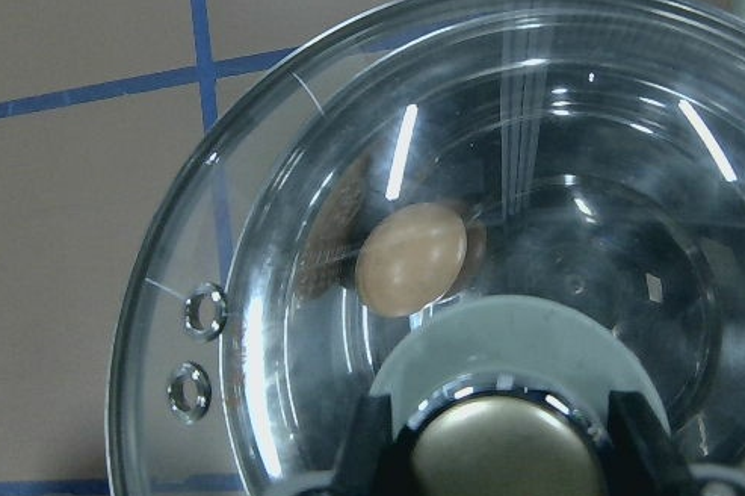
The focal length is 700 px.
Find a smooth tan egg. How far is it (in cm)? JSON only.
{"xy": [414, 254], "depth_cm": 30.1}
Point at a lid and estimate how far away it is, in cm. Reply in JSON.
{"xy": [612, 151], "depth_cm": 26.7}
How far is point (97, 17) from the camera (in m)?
0.423
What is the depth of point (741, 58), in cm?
21.3
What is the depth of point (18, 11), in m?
0.436
